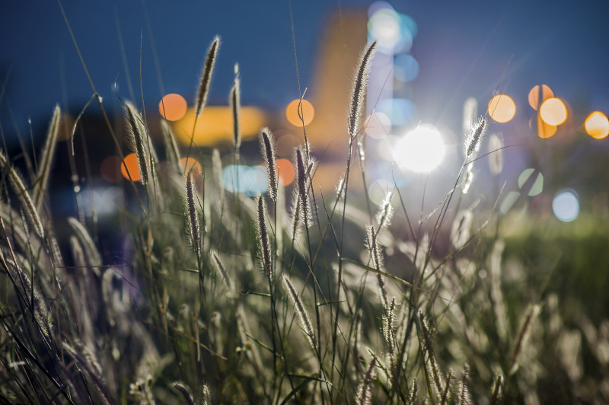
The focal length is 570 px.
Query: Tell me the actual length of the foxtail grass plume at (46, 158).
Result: It measures roughly 10.4cm.
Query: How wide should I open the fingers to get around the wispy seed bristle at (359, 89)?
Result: About 1.1cm.
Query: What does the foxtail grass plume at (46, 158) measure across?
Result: About 1.2cm, judging by the image.
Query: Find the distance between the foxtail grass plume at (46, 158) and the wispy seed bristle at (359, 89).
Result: They're about 31.7cm apart.
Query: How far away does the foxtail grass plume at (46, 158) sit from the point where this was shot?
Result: Maybe 56.3cm.
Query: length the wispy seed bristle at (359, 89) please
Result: 8.4cm end to end.
